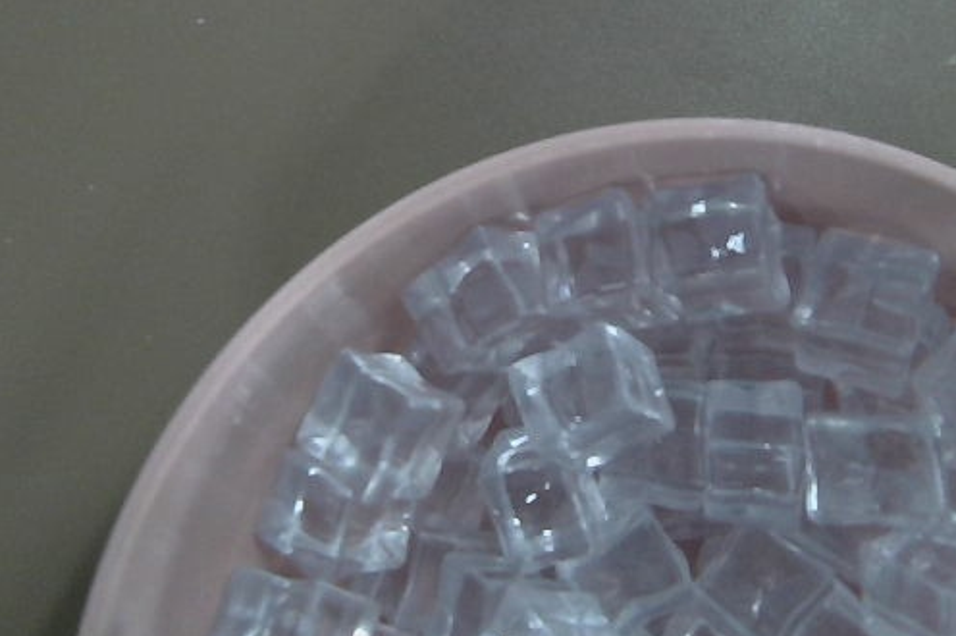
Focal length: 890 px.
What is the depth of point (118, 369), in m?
0.234
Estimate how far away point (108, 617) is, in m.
0.137
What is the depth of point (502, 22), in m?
0.248
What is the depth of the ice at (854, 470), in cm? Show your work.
Actual size ≈ 2.4 cm
Edge pixels: (808, 470), (939, 470)
Size in the image = 939 − 808 = 131 px
Depth = focal length × actual size ÷ size in the image = 890 × 2.4 ÷ 131 = 16.3 cm
